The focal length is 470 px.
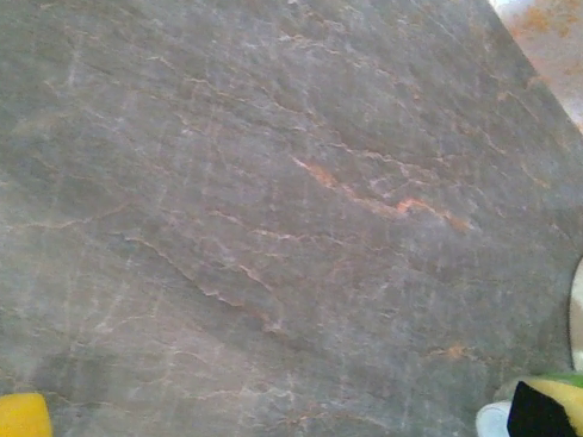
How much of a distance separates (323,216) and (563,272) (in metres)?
0.301

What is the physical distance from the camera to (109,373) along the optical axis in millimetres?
203

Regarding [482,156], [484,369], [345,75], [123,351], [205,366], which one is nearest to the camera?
[123,351]

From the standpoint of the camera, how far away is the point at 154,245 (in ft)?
0.747

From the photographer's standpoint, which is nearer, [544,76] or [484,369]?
[484,369]

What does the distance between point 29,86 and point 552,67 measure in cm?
51.2

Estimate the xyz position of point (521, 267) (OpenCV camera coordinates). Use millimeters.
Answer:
(204, 44, 421)

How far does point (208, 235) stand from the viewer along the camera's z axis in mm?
246

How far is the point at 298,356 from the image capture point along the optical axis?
264mm

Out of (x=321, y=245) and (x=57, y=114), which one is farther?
(x=321, y=245)

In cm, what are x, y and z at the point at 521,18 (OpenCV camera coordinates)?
(23.4, -20.4, 49.0)

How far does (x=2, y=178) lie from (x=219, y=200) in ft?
0.341

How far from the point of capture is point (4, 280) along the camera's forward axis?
18.7cm

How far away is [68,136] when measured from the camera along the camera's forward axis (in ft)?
0.703

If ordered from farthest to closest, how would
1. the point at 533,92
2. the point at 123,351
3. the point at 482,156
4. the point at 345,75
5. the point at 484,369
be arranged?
1. the point at 533,92
2. the point at 482,156
3. the point at 484,369
4. the point at 345,75
5. the point at 123,351

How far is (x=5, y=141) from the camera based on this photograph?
198mm

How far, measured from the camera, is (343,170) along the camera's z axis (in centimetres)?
31.5

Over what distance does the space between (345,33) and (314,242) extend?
0.160 metres

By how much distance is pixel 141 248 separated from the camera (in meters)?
0.224

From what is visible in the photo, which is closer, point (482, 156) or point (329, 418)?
point (329, 418)

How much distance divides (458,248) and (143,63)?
0.872 feet

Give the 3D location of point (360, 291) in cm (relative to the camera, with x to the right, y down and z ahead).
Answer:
(4.4, 4.7, 30.2)

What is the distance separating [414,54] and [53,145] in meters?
0.293
